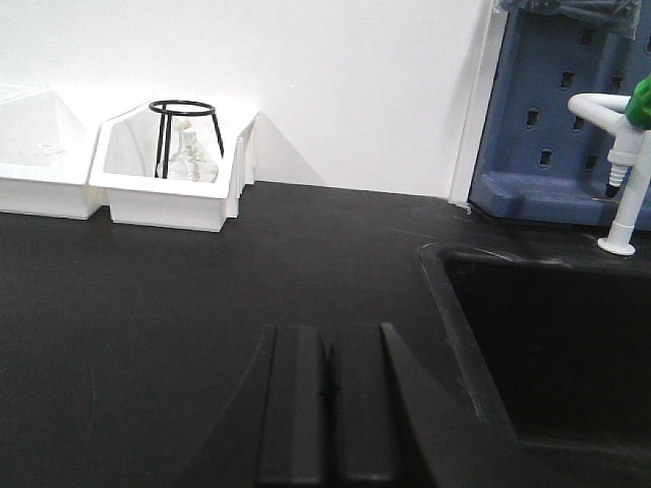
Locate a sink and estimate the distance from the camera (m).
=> (x=549, y=337), 0.641 metres
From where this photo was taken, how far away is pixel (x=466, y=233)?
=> 0.673 metres
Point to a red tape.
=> This photo doesn't show any red tape.
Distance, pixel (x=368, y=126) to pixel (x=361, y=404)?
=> 0.705 metres
